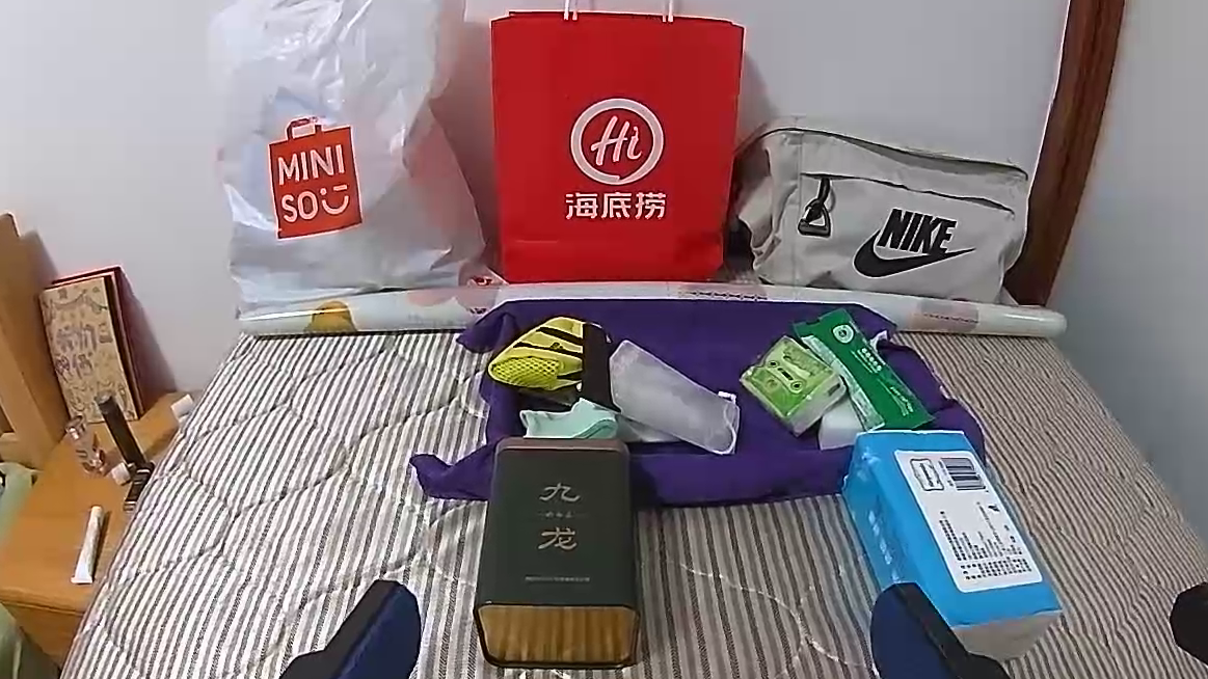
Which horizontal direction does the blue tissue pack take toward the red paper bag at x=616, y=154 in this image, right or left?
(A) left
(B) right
(A) left
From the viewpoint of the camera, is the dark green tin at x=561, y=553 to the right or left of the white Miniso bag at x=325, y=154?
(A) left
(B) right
(B) right
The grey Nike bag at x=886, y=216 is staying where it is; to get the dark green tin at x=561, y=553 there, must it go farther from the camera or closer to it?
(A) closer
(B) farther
(B) farther
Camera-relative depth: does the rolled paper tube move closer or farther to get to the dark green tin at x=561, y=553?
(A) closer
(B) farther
(A) closer
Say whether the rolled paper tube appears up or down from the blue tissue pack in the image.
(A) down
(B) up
(B) up
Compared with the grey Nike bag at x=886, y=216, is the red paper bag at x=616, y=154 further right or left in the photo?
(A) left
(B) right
(A) left
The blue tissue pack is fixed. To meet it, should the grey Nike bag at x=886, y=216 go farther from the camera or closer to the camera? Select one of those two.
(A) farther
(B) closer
(B) closer
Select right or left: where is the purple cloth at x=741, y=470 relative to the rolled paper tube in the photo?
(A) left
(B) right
(A) left
